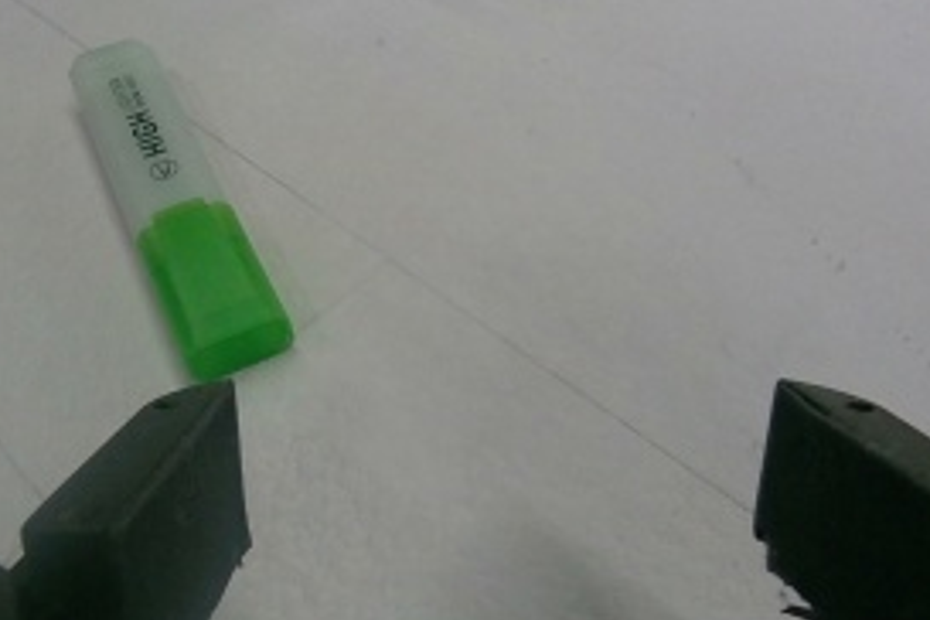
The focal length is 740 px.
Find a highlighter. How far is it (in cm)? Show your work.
Position in the image: (233, 332)
Opposite edges: (131, 228), (216, 185)
Apparent size = sqrt((216 - 131)^2 + (228 - 185)^2) = 95 px
Physical size ≈ 2.2 cm
Distance from the camera = focal length * physical size / apparent size = 740 * 2.2 / 95 = 17.1 cm
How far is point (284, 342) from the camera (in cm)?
16.3
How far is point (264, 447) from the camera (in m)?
0.155
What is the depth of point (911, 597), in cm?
7.2
